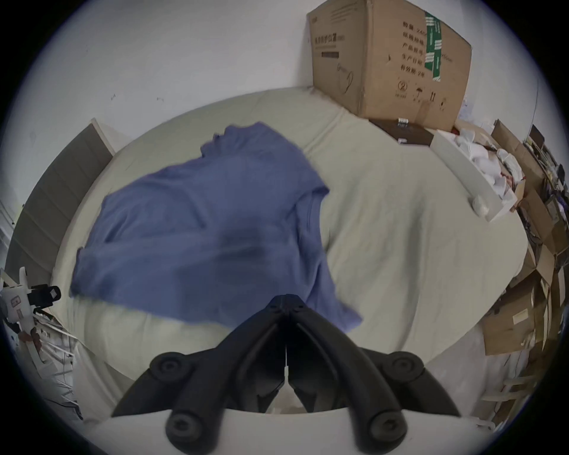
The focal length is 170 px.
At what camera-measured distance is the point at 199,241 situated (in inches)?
8.64

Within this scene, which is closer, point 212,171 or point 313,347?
point 313,347

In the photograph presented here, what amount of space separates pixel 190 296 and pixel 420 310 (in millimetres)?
286

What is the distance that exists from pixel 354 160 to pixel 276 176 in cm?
16.1

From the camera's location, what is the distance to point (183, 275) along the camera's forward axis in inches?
7.71

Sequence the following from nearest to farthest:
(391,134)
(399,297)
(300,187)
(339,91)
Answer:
(399,297) < (300,187) < (391,134) < (339,91)

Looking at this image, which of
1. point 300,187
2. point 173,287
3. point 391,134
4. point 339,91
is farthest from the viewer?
point 339,91

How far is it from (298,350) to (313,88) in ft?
3.495

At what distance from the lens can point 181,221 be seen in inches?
9.64

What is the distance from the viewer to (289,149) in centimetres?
31.6

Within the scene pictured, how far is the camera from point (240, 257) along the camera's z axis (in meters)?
0.199

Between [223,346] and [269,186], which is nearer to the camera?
[223,346]

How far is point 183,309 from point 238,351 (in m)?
0.171

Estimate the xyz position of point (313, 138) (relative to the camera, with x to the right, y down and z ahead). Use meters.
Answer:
(0.069, -0.209, 0.354)

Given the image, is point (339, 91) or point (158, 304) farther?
point (339, 91)

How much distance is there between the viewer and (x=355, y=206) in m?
0.235

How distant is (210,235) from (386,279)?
0.237 meters

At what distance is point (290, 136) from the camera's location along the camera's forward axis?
14.37 inches

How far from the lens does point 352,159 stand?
0.981 feet

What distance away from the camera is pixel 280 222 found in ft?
0.735

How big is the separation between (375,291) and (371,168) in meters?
0.229

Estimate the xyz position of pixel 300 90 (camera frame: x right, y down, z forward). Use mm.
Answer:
(83, -708, 676)

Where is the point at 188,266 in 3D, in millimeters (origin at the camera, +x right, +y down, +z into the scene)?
(-130, 53, 202)
